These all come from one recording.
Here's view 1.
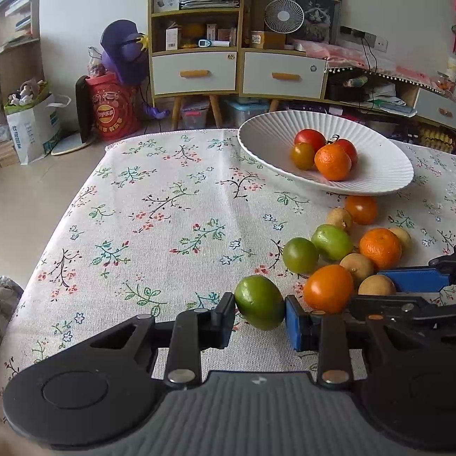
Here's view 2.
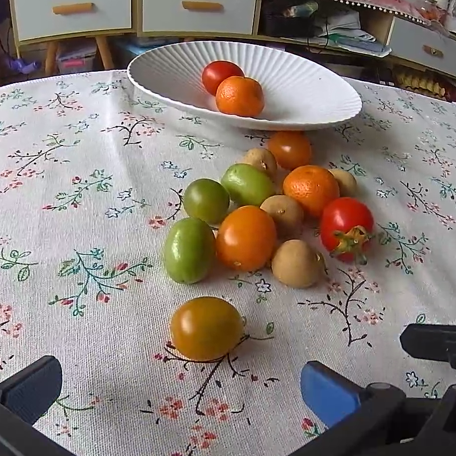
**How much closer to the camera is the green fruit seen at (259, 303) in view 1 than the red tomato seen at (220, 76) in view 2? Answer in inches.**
5.9

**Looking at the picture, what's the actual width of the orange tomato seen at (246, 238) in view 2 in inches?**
1.2

